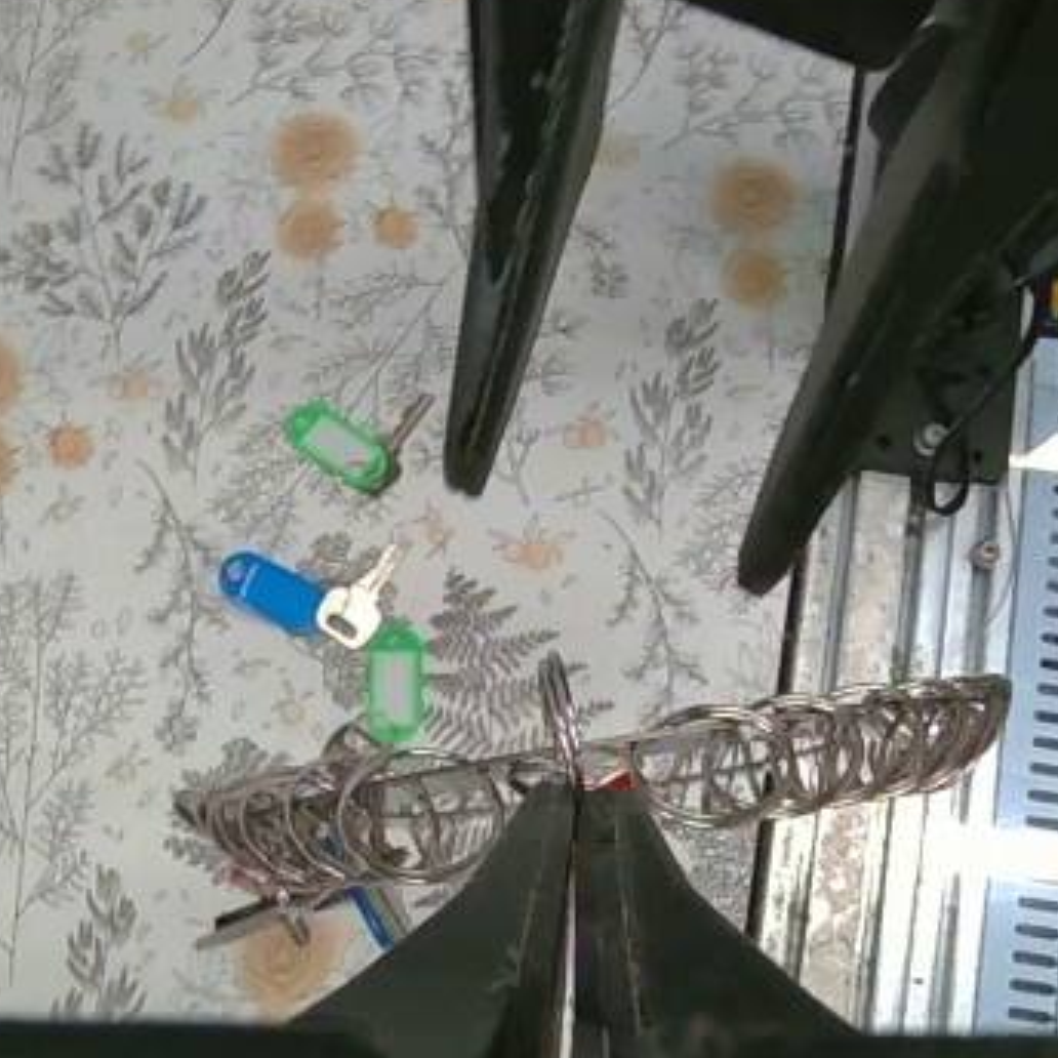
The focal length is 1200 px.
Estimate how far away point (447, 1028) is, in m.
0.074
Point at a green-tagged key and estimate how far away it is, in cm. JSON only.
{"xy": [395, 711], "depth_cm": 49.2}
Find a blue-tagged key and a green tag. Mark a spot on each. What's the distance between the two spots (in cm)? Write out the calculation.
Blue-tagged key: pixel (266, 588), depth ≈ 49.3 cm
Green tag: pixel (321, 429), depth ≈ 51.6 cm
Difference in the image plane ≈ 7.3 cm
Depth difference = 51.6 − 49.3 = 2.3 cm
Total distance = √(difference in the image plane² + depth difference²) = √(7.3² + 2.3²) = 7.7 cm
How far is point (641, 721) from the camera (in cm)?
49.5
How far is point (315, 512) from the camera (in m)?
0.512
